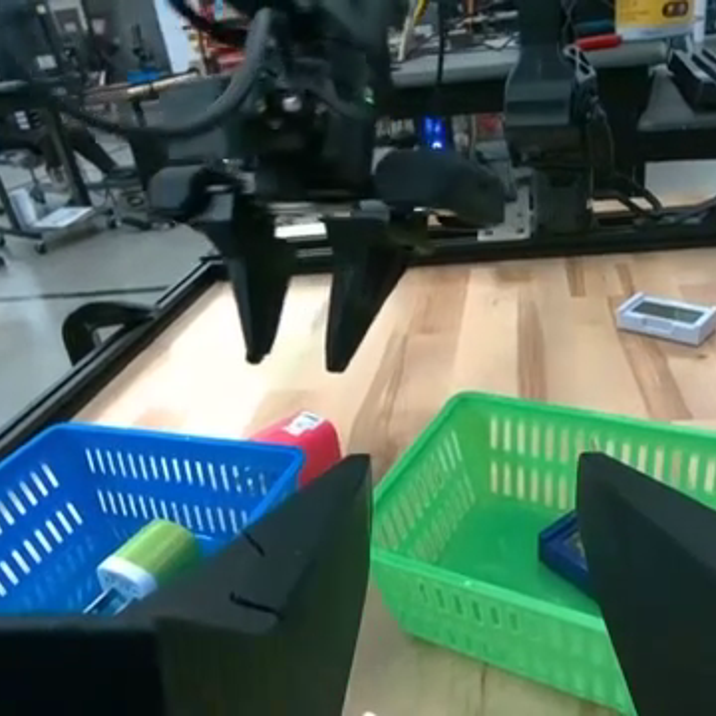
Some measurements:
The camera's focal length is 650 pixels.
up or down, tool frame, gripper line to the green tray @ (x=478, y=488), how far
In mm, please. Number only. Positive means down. 110
